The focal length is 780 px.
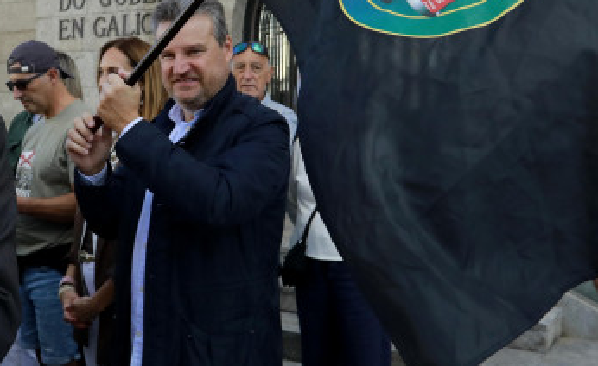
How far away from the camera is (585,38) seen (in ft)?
5.23

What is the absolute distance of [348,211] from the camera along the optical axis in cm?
163

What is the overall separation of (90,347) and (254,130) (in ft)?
4.92

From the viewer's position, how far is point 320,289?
438 centimetres

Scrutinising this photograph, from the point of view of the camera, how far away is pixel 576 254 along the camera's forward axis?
1.58 m

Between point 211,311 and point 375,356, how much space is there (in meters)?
1.93

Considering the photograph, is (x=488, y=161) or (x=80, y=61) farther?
(x=80, y=61)

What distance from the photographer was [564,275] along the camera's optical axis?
158cm

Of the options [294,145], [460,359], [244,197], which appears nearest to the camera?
[460,359]

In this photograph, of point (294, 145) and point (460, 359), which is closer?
point (460, 359)

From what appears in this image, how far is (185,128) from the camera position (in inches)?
108

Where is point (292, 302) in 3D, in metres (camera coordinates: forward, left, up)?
(6.04, 0.06, -0.89)

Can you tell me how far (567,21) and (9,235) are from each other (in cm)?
124

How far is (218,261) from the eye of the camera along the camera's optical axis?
2.47 m

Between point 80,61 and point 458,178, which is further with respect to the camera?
point 80,61

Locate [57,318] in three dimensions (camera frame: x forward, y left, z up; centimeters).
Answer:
(373, 116, -65)

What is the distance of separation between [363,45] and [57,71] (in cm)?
259

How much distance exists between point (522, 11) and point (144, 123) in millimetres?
1112

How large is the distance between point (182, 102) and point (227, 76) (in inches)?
7.1

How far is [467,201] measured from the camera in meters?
1.59

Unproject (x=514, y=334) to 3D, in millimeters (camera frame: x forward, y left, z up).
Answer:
(1548, -388, -273)

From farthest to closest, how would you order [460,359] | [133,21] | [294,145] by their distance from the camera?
[133,21], [294,145], [460,359]

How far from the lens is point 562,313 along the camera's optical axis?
5588mm
